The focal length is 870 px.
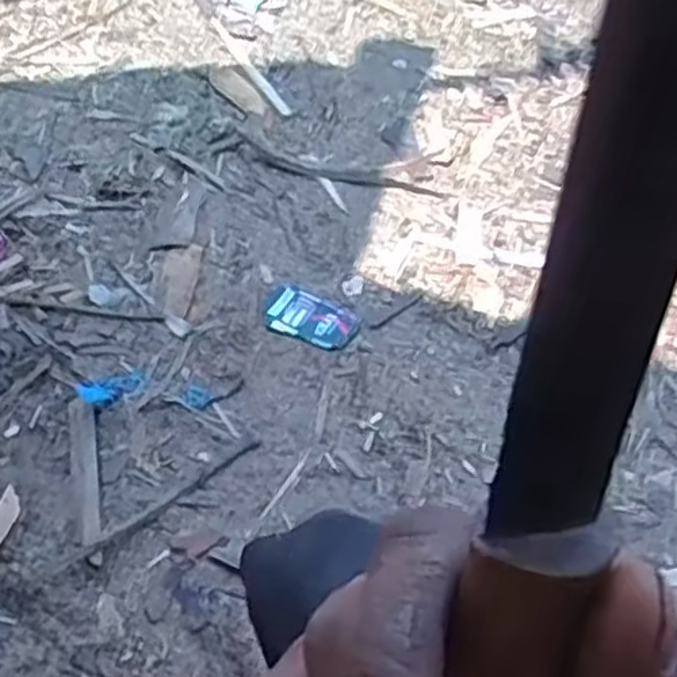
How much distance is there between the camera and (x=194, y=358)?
1.013m

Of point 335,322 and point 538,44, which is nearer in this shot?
point 335,322

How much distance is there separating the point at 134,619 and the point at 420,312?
19.13 inches

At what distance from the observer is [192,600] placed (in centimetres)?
83.9

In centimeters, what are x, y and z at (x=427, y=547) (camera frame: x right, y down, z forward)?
(1.6, 3.8, 15.9)

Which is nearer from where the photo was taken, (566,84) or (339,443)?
(339,443)

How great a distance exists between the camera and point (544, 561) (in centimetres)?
14.0

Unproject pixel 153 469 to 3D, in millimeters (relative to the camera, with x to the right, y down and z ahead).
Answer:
(-195, 138, 916)

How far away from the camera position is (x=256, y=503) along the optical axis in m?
0.907

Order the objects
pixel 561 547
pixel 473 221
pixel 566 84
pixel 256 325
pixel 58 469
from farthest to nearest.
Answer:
pixel 566 84, pixel 473 221, pixel 256 325, pixel 58 469, pixel 561 547

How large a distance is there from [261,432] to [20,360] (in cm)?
29.1

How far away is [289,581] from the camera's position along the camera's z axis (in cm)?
55.9

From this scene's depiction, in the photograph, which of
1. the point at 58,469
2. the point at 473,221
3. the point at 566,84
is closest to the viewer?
the point at 58,469

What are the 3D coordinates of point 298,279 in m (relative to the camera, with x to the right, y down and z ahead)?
(-0.051, -0.075, 1.106)

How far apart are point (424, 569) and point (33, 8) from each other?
62.09 inches

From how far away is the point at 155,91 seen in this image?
52.71 inches

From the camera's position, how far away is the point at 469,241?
1153mm

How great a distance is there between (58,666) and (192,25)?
109.5cm

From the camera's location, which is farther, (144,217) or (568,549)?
(144,217)

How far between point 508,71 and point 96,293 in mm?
782

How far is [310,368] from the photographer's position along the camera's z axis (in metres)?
1.015

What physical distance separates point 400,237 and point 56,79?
0.615m

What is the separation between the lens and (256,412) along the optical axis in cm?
97.2
